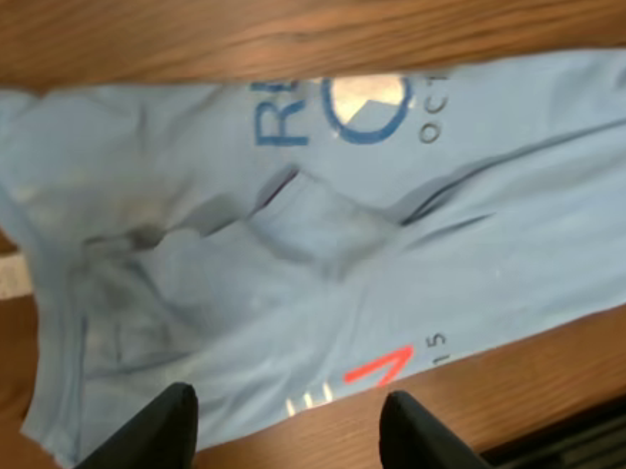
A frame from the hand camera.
Report the point-to-point distance between the surface at (392, 425) and the surface at (70, 328). Measure in centimeters. ~27.0 cm
From the viewpoint of this shot, is the white tag under 50 cm away? Write 1 for yes and 0 for no. 1
Check whether the distance from the camera to the shirt near (334, 243) exceeds 17 cm. Write 1 for yes and 0 for no. 1
